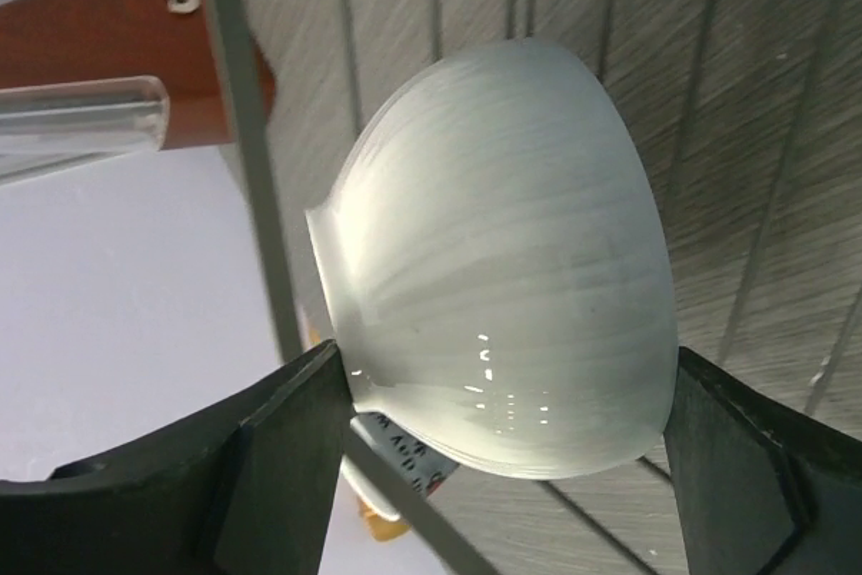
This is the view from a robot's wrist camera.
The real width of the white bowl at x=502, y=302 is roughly 7.1cm.
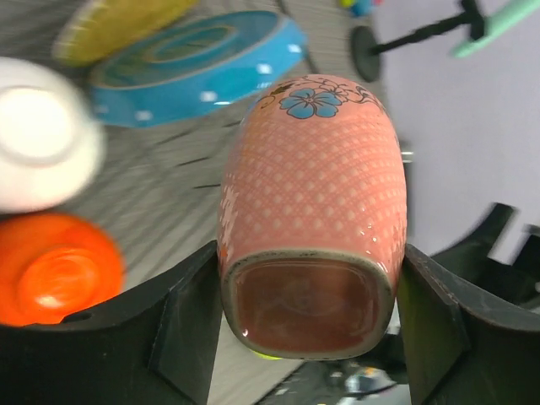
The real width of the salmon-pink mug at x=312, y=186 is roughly 6.1cm.
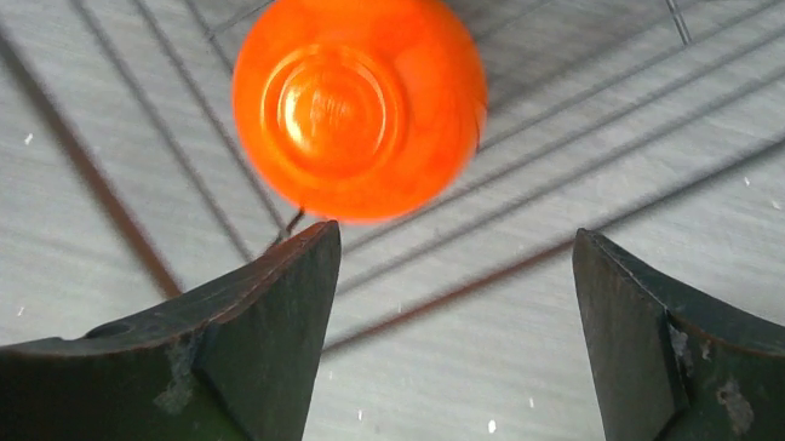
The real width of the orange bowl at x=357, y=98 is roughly 9.5cm.
